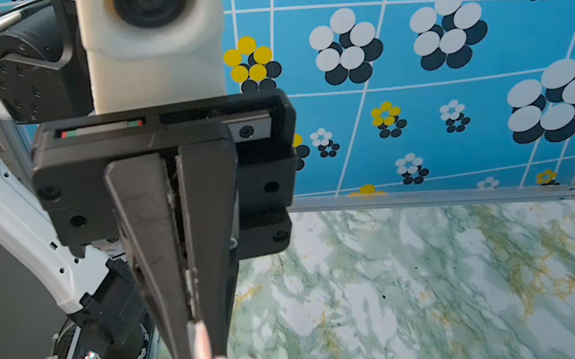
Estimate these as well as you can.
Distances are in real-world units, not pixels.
The distance separating the spot at pixel (390, 216) and the spot at pixel (279, 131) is roughly 0.60 m.
Looking through the camera, the spot at pixel (390, 216) is about 0.74 m away.
From where the picture was taken, the spot at pixel (112, 294) is about 0.44 m away.
Judging by eye, the spot at pixel (67, 343) is 0.52 m from the camera.
